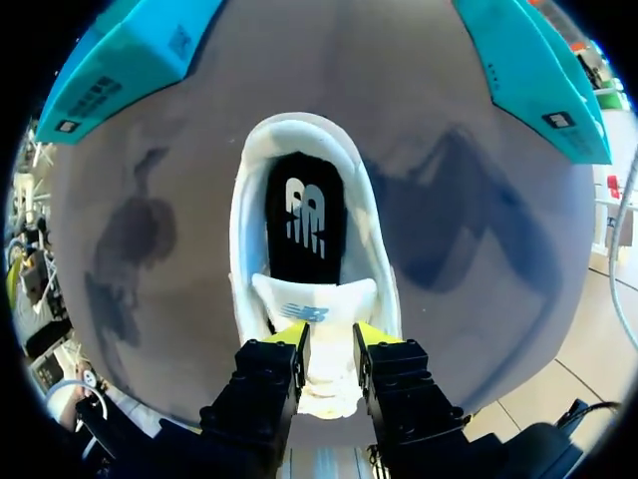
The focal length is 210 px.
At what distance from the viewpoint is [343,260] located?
0.514 ft

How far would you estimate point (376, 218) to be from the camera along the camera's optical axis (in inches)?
4.41

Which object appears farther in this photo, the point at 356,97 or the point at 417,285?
the point at 417,285

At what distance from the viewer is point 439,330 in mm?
235

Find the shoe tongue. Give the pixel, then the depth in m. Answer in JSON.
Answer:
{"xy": [313, 303], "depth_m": 0.101}

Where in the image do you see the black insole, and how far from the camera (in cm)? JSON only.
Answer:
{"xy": [303, 226], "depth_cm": 15.4}

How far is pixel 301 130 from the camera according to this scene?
7.2cm

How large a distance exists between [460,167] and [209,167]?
10.61 inches

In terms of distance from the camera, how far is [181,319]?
205mm

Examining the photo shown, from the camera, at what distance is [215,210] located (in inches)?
7.27

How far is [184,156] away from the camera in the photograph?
16.9 centimetres

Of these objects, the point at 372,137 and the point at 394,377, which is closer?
the point at 394,377

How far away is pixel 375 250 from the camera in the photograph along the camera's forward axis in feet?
0.37

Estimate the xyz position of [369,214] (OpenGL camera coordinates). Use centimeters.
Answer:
(1.9, 1.7, -11.0)

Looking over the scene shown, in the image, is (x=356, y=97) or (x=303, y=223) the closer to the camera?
(x=303, y=223)

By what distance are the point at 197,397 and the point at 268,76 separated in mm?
480

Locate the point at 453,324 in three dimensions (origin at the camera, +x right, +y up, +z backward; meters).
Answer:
(0.161, -0.107, -0.235)

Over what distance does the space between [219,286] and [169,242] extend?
80mm

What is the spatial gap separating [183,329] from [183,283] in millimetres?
70
